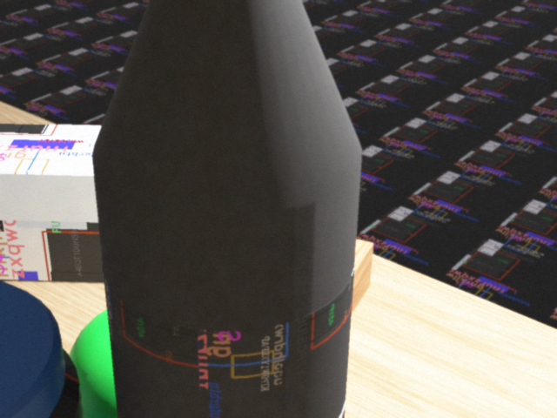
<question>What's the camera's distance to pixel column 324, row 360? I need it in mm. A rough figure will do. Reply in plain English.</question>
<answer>The depth of pixel column 324, row 360 is 263 millimetres.</answer>
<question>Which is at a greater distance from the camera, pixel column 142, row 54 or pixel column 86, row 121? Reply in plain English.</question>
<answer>Of the two, pixel column 142, row 54 and pixel column 86, row 121, the farther is pixel column 86, row 121.</answer>
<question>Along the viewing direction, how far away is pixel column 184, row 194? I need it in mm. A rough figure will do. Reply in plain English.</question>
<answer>From the viewpoint of this photo, pixel column 184, row 194 is 225 millimetres away.</answer>
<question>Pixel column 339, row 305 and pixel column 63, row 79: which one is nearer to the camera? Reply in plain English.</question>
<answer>Comparing pixel column 339, row 305 and pixel column 63, row 79, the smaller distance from the camera belongs to pixel column 339, row 305.</answer>
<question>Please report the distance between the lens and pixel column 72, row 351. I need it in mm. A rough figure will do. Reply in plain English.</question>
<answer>Seen from the camera, pixel column 72, row 351 lies at a depth of 390 millimetres.</answer>
